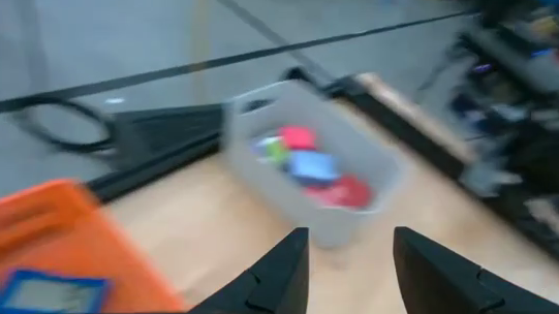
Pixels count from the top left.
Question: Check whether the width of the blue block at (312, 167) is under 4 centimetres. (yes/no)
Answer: No.

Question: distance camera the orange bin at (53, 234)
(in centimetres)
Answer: 26.6 centimetres.

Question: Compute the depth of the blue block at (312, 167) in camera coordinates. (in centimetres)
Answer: 41.5 centimetres.

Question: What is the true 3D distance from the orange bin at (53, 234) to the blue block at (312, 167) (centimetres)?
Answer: 26.1 centimetres.

